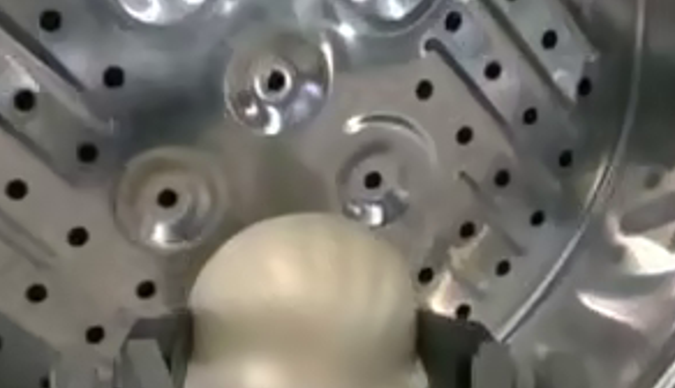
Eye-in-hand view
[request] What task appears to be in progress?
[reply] Moving a rounded object at a perforated metal surface
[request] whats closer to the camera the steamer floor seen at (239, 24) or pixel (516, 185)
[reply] the steamer floor seen at (239, 24)
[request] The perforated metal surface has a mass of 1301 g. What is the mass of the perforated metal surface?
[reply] The perforated metal surface has a mass of 1301 g.
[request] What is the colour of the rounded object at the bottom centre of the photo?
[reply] Cream
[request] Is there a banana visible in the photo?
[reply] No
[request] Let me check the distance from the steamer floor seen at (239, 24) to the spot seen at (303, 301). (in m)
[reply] 0.088 m
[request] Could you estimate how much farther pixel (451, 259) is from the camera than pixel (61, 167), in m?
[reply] 0.056 m
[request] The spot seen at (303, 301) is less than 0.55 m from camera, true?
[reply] yes
